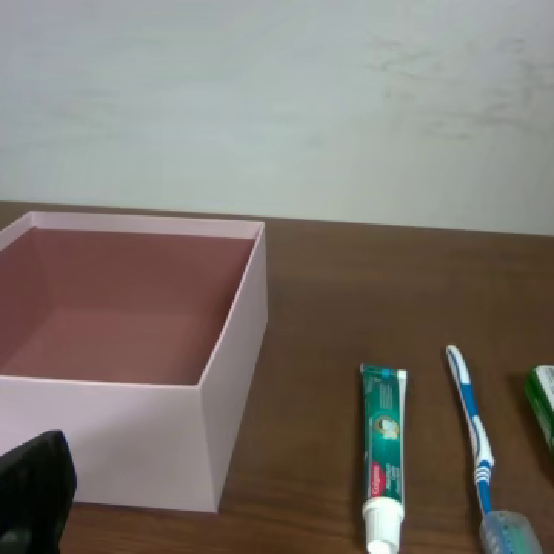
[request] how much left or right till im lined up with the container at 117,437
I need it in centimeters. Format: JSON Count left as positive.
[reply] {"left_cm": 9.8}
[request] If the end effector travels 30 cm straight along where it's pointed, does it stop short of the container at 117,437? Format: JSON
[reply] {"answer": false}
